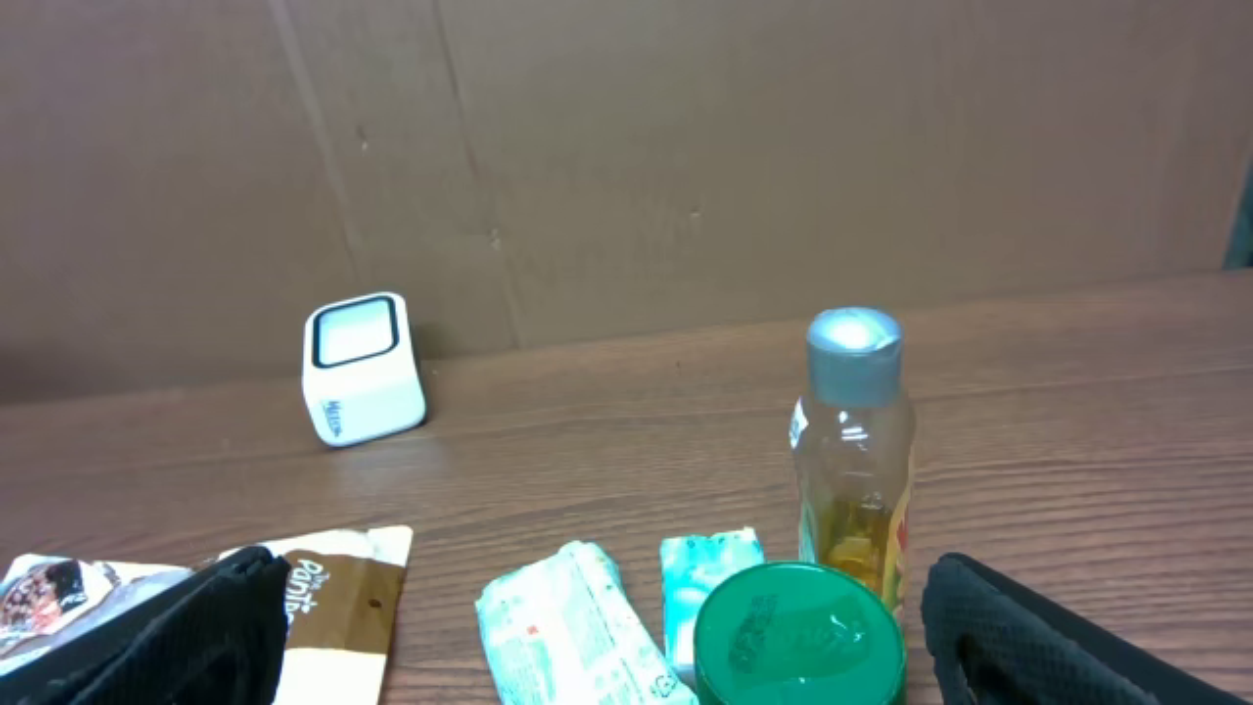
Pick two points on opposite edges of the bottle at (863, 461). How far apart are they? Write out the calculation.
Real size ≈ 3.9 cm
Endpoints: (796, 459), (912, 464)
Size in the image = √((912 − 796)² + (464 − 459)²) = 116 px
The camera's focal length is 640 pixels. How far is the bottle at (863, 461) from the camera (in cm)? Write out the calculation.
Depth = focal length × real size ÷ size in the image = 640 × 3.9 ÷ 116 = 21.5 cm
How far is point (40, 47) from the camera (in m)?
0.58
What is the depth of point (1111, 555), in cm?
30.8
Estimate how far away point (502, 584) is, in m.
0.32
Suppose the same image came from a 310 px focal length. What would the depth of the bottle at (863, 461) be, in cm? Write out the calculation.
Depth = focal length × real size ÷ size in the image = 310 × 3.9 ÷ 116 = 10.4 cm
